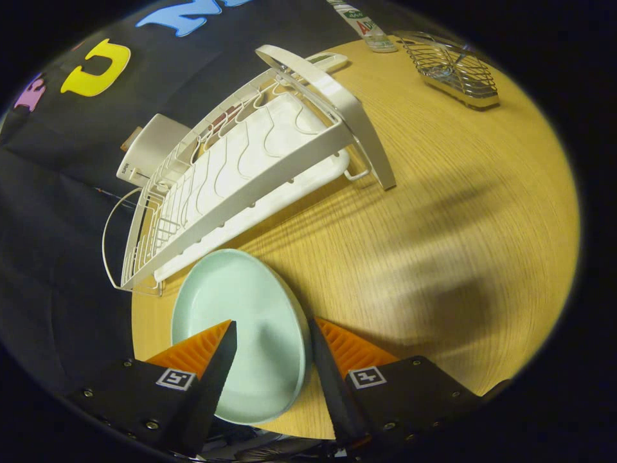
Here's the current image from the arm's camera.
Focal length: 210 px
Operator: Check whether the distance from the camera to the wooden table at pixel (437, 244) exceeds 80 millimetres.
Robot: Yes
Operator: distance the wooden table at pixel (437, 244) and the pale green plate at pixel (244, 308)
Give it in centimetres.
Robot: About 17.8 centimetres
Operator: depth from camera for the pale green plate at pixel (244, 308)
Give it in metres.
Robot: About 0.182 metres
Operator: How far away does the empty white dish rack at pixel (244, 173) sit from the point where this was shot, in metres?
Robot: About 0.274 metres
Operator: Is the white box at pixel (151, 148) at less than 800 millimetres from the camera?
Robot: Yes
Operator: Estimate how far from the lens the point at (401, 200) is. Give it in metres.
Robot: About 0.160 metres
